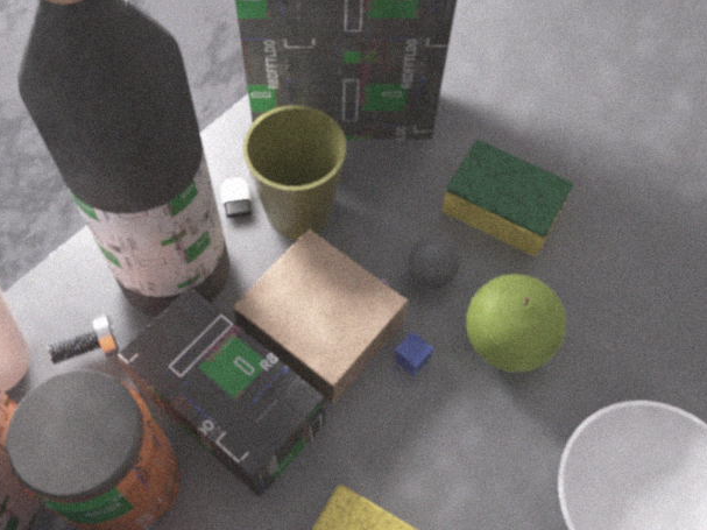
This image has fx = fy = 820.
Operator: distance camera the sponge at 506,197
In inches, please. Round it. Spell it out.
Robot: Twenty-five inches
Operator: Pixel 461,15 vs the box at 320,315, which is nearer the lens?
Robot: The box at 320,315
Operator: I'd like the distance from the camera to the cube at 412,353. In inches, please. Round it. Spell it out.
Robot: Twenty-four inches
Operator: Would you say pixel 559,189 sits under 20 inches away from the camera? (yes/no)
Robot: No
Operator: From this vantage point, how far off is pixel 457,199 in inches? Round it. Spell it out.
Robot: Twenty-six inches
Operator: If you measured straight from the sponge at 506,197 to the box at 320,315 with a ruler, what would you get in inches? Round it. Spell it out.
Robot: Seven inches
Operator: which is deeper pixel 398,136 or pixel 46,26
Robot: Pixel 398,136
